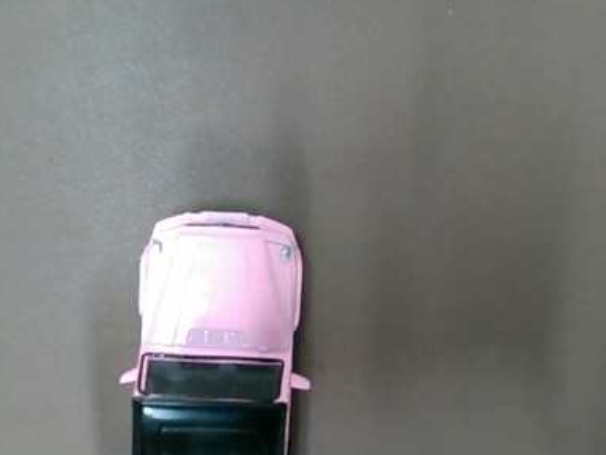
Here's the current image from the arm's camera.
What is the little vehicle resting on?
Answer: It is resting on a plain grey surface.
Is the jeep at column 216, row 408 further back in the scene than the spot at pixel column 137, row 336?
Answer: nope
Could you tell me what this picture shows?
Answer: A pink toy car with a black roof is seen from above on a plain grey surface, partly cut off by the bottom edge of the photo.
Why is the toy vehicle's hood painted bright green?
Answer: The hood is actually pink, not green.
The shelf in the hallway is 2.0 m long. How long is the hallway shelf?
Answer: 2.0 m
